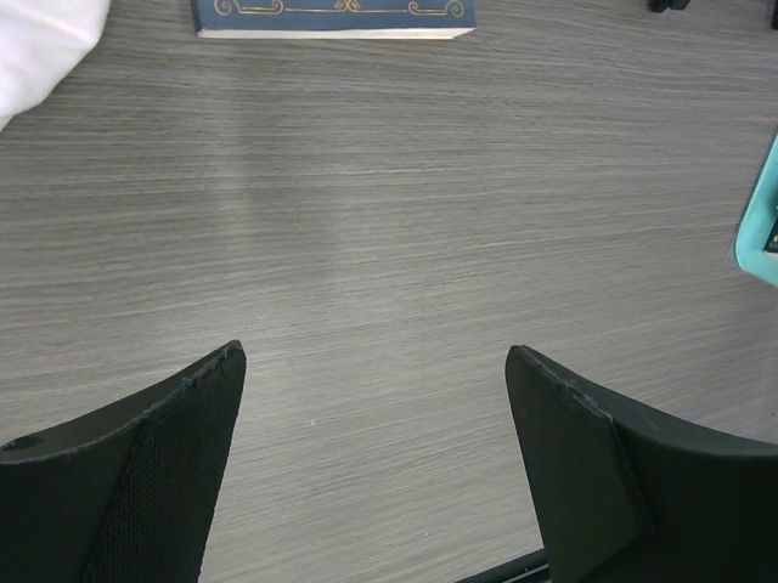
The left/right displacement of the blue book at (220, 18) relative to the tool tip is 3 inches left.
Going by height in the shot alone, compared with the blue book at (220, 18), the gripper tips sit lower.
